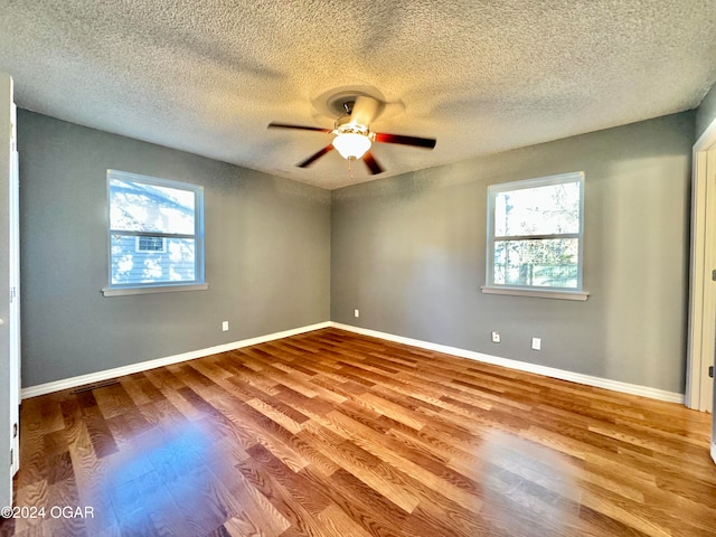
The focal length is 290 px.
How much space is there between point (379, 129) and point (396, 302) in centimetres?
243

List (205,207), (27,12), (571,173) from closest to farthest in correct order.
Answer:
(27,12) < (571,173) < (205,207)

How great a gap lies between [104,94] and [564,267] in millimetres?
4380

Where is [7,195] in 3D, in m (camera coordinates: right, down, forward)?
(-1.66, -0.35, 1.36)

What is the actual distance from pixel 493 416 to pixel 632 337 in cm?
159

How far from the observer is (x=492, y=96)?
7.20ft

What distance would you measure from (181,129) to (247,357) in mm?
2604

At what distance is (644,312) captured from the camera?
101 inches

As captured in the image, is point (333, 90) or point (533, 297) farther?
point (533, 297)

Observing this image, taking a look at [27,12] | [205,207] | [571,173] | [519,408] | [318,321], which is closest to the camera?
[27,12]

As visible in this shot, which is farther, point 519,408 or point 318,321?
point 318,321

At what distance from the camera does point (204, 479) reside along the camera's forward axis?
1585 millimetres

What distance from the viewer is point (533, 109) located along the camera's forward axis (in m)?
2.36

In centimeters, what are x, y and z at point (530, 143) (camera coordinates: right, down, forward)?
(186, -134, 307)

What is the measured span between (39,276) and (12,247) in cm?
131

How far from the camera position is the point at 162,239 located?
10.8ft

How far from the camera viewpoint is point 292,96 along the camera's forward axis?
2191 millimetres

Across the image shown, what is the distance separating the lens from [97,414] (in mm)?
2225

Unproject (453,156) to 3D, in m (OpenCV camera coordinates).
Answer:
(1.15, -1.35, 3.44)

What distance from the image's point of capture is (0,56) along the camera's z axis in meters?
1.79

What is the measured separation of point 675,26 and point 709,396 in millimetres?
2656

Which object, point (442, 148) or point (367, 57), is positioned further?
point (442, 148)

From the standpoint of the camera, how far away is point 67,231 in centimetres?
267
